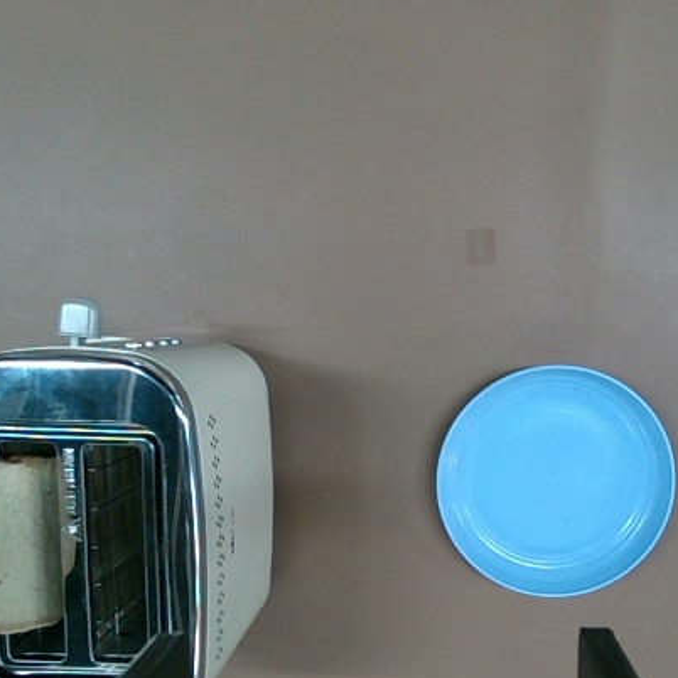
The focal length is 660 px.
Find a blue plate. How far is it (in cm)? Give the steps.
Position in the image: (557, 466)
Edges: (437, 481), (675, 481)
Span in pixels = 675 - 437 = 238 px
Real span ≈ 20.0 cm
Depth = focal length * real span / span in pixels = 660 * 20.0 / 238 = 55.5 cm
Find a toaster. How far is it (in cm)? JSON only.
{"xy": [152, 425], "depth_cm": 38.1}
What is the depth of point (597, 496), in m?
0.56
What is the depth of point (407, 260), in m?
0.55
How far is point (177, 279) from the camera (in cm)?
55.2
